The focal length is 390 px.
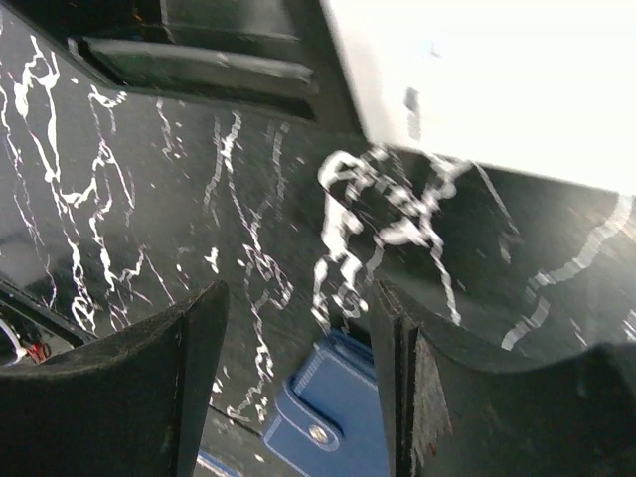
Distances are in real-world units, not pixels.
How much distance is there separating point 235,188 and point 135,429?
0.463ft

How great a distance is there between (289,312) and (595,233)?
14.5 cm

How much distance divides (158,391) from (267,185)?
122mm

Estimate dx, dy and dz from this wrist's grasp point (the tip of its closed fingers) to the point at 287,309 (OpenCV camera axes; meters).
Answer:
(-0.009, 0.020, 0.066)

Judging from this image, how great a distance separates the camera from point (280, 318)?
220mm

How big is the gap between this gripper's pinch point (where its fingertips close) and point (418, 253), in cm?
5.5

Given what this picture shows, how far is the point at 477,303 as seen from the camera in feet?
0.542

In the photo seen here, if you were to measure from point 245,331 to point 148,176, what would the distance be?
107 mm

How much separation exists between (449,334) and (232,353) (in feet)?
0.629

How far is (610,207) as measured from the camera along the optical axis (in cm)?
13.0

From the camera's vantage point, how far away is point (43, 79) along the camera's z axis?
22.5 cm

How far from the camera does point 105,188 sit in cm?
24.0

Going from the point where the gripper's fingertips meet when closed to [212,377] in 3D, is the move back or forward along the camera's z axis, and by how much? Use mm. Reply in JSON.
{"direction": "back", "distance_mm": 25}

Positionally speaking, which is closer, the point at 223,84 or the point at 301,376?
the point at 223,84

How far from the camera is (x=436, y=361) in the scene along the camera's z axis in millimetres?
73

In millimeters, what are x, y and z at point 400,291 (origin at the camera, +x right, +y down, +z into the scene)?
(27, 16, 127)

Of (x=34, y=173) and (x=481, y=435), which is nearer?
(x=481, y=435)

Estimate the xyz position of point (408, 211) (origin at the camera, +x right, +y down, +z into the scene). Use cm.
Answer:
(3.7, -1.3, 16.2)

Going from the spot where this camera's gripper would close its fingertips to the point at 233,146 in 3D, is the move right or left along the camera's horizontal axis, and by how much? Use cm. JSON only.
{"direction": "left", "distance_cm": 3.3}

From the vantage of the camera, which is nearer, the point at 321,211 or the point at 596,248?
the point at 596,248

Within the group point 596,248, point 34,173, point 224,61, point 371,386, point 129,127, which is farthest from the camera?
point 34,173

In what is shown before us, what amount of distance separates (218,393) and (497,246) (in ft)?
0.717

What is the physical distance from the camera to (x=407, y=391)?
0.305 ft

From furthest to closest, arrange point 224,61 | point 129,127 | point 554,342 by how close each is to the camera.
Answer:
point 129,127 > point 554,342 > point 224,61

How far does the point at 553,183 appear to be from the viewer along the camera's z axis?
5.30 inches

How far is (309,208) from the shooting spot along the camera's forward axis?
0.182m

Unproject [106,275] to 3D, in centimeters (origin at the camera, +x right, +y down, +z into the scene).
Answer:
(-15.3, 2.4, 28.1)
